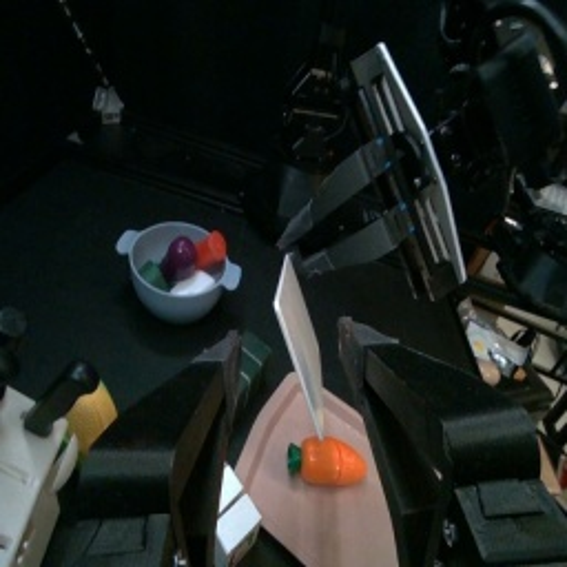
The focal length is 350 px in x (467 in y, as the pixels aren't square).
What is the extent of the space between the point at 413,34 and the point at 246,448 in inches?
27.57

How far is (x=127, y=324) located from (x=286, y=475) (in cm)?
23.0

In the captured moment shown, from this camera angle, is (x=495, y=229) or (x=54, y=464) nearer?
(x=54, y=464)

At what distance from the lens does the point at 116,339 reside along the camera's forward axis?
0.397 m

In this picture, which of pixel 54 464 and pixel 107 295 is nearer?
pixel 54 464

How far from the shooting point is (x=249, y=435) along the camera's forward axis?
36.7cm

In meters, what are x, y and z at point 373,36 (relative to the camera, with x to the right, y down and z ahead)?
(0.185, -0.391, 0.718)

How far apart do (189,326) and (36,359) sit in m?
0.161

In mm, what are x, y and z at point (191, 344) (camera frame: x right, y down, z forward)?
(-112, 53, 421)

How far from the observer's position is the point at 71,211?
1.706 feet

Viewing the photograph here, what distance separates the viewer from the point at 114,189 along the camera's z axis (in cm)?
58.4

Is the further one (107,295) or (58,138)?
(58,138)

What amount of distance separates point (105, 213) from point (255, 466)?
0.385 metres

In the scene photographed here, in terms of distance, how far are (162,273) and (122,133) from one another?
430 mm

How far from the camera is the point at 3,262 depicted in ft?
1.395

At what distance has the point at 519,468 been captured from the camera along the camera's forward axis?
0.072 m

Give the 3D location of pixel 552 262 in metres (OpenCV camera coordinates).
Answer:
(0.508, -0.034, 0.651)

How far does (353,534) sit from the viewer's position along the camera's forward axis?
326 millimetres

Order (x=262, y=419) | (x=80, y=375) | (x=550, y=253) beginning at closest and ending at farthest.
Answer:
(x=80, y=375) < (x=262, y=419) < (x=550, y=253)

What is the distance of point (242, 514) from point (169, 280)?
0.236 metres

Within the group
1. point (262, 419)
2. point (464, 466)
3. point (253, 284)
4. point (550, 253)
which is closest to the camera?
point (464, 466)

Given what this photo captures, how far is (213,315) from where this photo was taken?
1.510 feet

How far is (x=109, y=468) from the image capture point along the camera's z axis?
7.0cm
